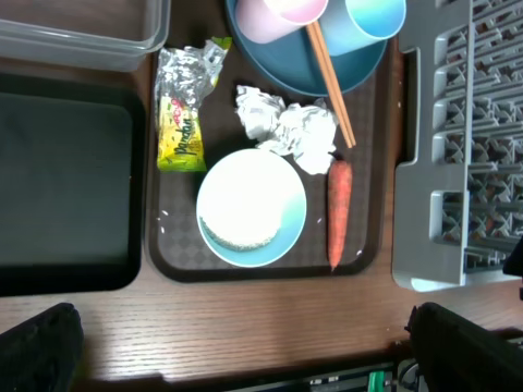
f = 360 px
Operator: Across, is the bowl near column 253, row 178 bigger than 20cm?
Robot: no
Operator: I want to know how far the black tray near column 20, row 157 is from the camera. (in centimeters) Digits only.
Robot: 32.2
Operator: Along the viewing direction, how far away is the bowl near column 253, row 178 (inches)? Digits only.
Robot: 15.6
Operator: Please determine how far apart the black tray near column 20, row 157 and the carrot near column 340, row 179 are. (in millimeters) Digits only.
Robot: 335
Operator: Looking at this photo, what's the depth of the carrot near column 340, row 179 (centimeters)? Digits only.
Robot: 42.1
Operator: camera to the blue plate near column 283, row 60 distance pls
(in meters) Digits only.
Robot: 0.413
